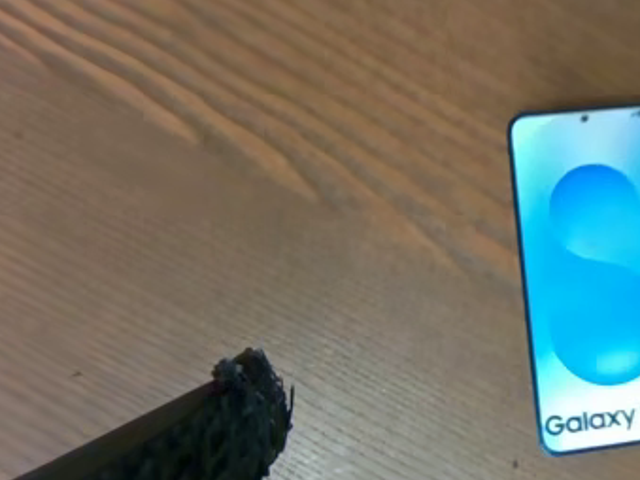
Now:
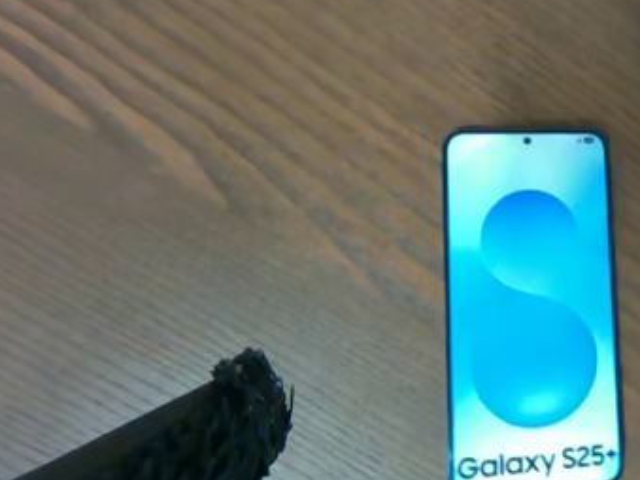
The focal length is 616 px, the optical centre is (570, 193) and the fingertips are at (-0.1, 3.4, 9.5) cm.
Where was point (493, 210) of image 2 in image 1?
[559, 186]
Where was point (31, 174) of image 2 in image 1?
[151, 184]
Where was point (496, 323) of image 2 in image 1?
[570, 291]
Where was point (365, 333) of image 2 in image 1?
[450, 308]
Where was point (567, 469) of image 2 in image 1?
out of view
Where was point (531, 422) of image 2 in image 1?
[609, 380]
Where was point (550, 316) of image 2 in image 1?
[619, 282]
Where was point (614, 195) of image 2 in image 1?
out of view
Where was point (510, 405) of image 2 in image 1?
[589, 365]
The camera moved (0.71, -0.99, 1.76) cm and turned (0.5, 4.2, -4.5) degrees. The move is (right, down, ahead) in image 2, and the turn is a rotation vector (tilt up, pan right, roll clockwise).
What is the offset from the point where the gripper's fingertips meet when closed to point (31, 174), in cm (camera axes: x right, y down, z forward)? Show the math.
Same point in image 1: (151, 184)
Lens distortion: small
With the camera's turn undone = (151, 184) rotated by (-0.5, -4.2, 4.5) degrees = (84, 153)
Parallax in x = 84 - 31 = 53 px
Pixels from centre = 84 - 570 = -486 px
Depth = (focal length × move right - pixels from centre × move ahead) / parallax = (616 × 0.71 - (-486) × 1.76) / 53 = (437.36 - (-855.36)) / 53 = 1292.72 / 53 = 24.4 cm
Right of the camera ≈ -21.7 cm
Down from the camera ≈ -0.7 cm
Offset = (right, down, depth) - fingertips = (-21.7, -0.7, 24.4) - (-0.1, 3.4, 9.5) = (-21.6, -4.1, 14.9) cm
Would closing now pinch that exact spot? no
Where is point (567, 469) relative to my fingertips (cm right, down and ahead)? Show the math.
Same point in image 1: out of view, so can't triangulate
Depth by eye ≈ 26.2 cm
Right of the camera = (x - centre x) × depth / focal length = (567 - 570) × 26.2 / 616 = -0.1 cm
Down from the camera = (y - centre y) × depth / focal length = (469 - 193) × 26.2 / 616 = 11.7 cm
Offset = (right, down, depth) - fingertips = (-0.1, 11.7, 26.2) - (-0.1, 3.4, 9.5) = (0.0, 8.3, 16.7) cm
Would closing now pinch that exact spot? no
